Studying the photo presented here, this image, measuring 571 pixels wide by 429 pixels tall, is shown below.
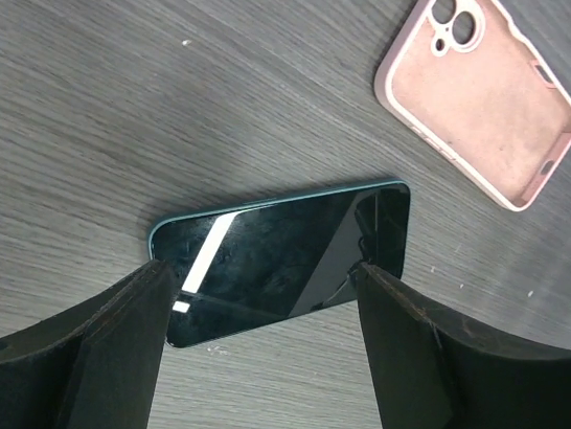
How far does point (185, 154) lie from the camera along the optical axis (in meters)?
0.18

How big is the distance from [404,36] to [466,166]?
0.09 meters

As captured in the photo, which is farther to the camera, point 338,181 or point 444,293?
point 444,293

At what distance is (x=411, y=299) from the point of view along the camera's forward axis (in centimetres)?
10.4

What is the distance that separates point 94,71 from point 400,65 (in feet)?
0.48

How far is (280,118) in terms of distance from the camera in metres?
0.20

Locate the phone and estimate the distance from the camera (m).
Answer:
(282, 260), 0.213 m

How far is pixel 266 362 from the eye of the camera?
0.24 meters

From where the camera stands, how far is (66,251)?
0.17 m

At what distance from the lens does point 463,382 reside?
0.230 feet

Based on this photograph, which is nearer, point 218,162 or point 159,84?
point 159,84

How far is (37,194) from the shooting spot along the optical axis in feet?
0.54

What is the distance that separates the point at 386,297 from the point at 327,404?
0.617 feet

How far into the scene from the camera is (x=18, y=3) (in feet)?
0.47

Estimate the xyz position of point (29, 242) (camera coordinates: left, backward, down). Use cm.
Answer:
(10.7, -16.8, 1.2)

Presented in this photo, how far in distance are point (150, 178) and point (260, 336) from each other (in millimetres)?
110

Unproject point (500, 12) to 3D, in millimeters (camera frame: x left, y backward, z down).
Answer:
(-117, -226, -110)

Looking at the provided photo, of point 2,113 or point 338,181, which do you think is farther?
point 338,181
